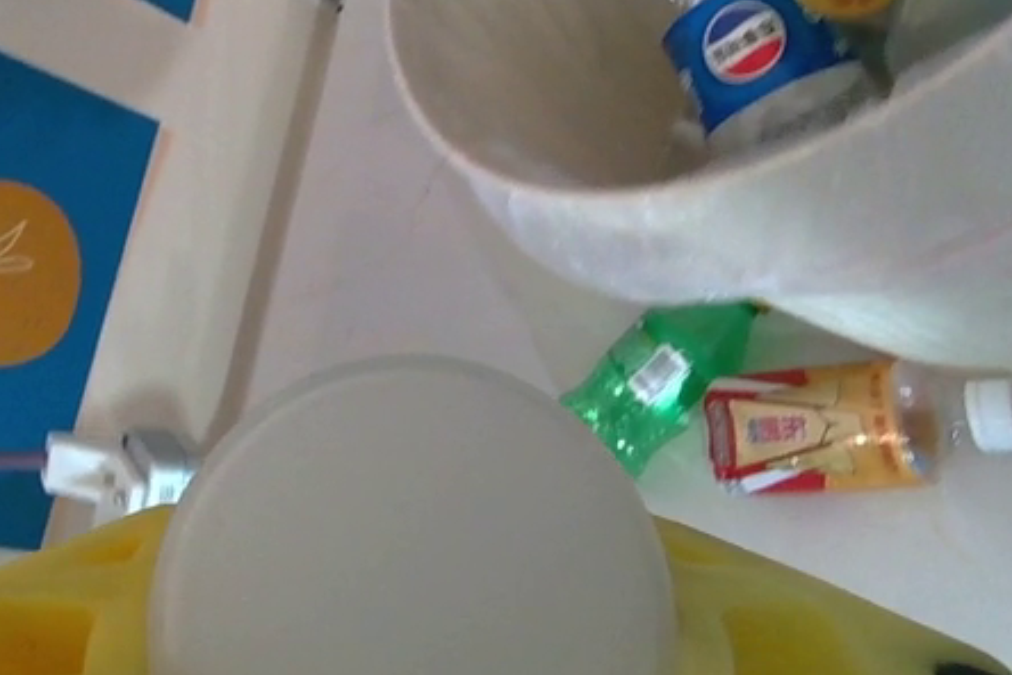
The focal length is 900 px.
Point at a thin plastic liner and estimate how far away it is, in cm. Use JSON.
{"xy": [947, 229], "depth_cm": 21.0}
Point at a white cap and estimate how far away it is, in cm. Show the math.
Position in the image: (992, 411)
Opposite edges: (985, 381), (1000, 452)
Size in pixels = √((1000 - 985)² + (452 - 381)²) = 73 px
Real size ≈ 3.0 cm
Distance from the camera = focal length · real size / size in pixels = 900 · 3.0 / 73 = 37.0 cm
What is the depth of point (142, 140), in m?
0.869
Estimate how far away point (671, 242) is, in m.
0.235
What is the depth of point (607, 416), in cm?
49.3
